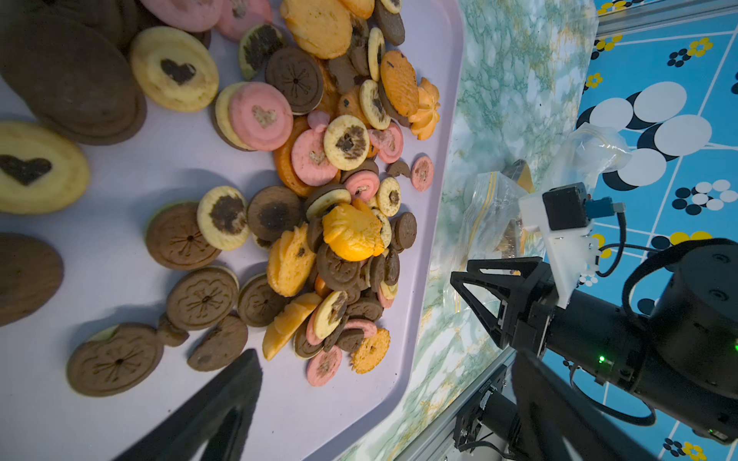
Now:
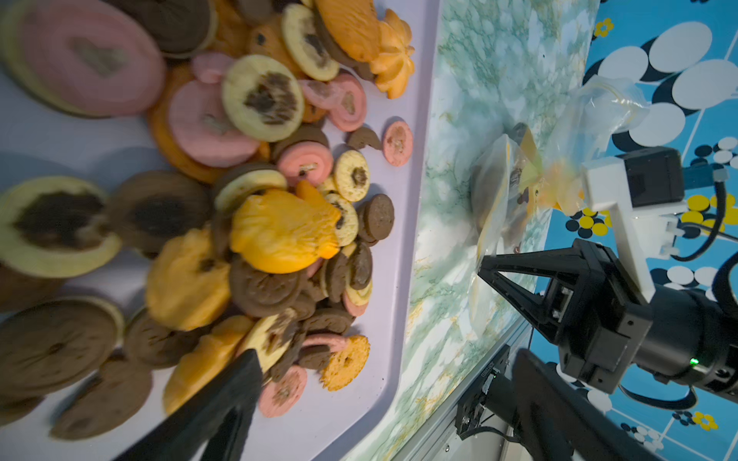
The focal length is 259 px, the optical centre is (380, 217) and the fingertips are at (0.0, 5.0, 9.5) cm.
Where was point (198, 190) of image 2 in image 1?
[296, 200]
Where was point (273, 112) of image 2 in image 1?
[351, 151]
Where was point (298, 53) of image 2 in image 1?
[369, 112]
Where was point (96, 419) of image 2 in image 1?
[213, 357]
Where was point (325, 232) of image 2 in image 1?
[377, 235]
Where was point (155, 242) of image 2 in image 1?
[269, 234]
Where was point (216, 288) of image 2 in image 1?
[301, 270]
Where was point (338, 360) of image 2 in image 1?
[366, 346]
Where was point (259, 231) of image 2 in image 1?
[344, 229]
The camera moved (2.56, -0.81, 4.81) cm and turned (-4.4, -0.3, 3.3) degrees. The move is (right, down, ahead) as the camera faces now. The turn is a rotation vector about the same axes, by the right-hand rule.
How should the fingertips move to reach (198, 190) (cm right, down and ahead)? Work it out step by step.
Match in image 1: (296, 200)
Lens distortion: small
With the camera's turn undone = (296, 200) rotated by (4.4, 0.3, -3.3) degrees = (295, 185)
Parallax in x = 295 − 198 = 97 px
Pixels from centre = 295 − 380 = -85 px
Depth = (focal length × move right − pixels from centre × move ahead) / parallax = (259 × 2.56 − (-85) × 4.81) / 97 = (663.04 − (-408.85)) / 97 = 1071.89 / 97 = 11.1 cm
Right of the camera = (x − centre x) × depth / focal length = (198 − 380) × 11.1 / 259 = -7.8 cm
Down from the camera = (y − centre y) × depth / focal length = (190 − 217) × 11.1 / 259 = -1.2 cm
Offset = (right, down, depth) − fingertips = (-7.8, -1.2, 11.1) − (0.0, 5.0, 9.5) = (-7.8, -6.2, 1.6) cm
Would the fingertips close on that exact spot? no
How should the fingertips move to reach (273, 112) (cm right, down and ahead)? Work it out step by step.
Match in image 1: (351, 151)
Lens distortion: small
With the camera's turn undone = (351, 151) rotated by (4.4, 0.3, -3.3) degrees = (347, 131)
Parallax in x = 347 − 273 = 74 px
Pixels from centre = 347 − 380 = -33 px
Depth = (focal length × move right − pixels from centre × move ahead) / parallax = (259 × 2.56 − (-33) × 4.81) / 74 = (663.04 − (-158.73)) / 74 = 821.77 / 74 = 11.1 cm
Right of the camera ≈ -4.6 cm
Down from the camera ≈ -4.2 cm
Offset = (right, down, depth) − fingertips = (-4.6, -4.2, 11.1) − (0.0, 5.0, 9.5) = (-4.6, -9.2, 1.6) cm
Would the fingertips close on that exact spot? no
